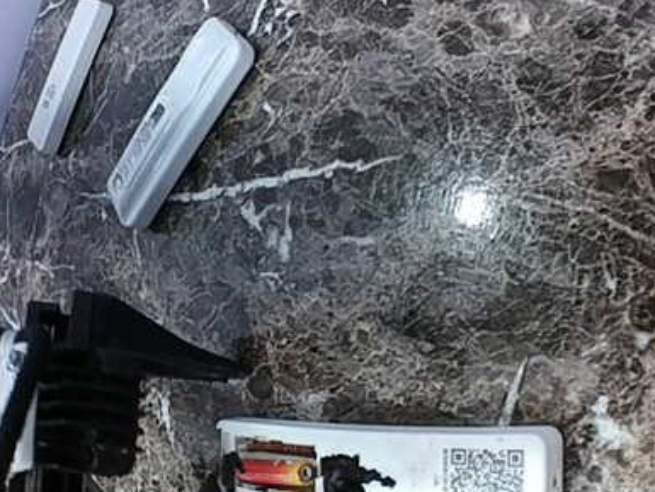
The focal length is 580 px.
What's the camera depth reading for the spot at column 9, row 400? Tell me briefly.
Looks like 18.3 centimeters.

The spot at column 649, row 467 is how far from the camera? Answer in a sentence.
The camera is 15.6 centimeters from the spot at column 649, row 467.

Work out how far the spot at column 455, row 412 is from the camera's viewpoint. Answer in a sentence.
The depth is 20.3 centimeters.

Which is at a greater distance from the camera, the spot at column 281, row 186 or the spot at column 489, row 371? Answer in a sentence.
The spot at column 281, row 186 is further.

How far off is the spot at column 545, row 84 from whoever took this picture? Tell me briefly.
Depth: 19.8 centimeters.

